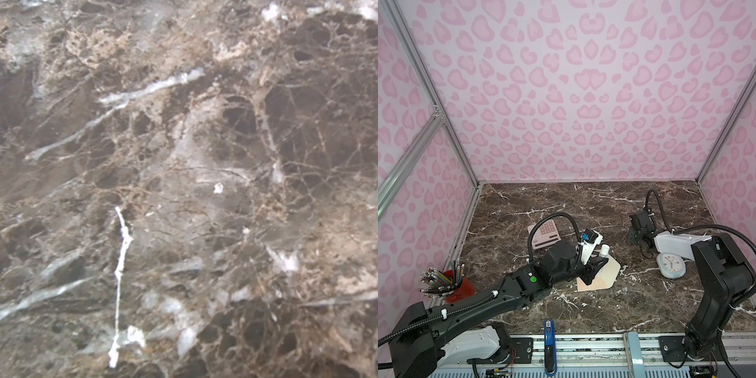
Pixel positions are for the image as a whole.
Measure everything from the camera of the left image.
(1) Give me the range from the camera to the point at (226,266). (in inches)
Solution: It's 4.8 inches away.
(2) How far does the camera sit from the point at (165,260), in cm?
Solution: Estimated at 13.1 centimeters.
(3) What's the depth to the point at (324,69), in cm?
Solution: 13.4 centimeters.
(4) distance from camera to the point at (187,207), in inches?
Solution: The point at (187,207) sits about 5.3 inches away.
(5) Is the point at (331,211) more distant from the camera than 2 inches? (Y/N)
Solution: Y
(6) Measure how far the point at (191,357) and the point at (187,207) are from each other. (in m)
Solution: Somewhere around 0.051 meters.
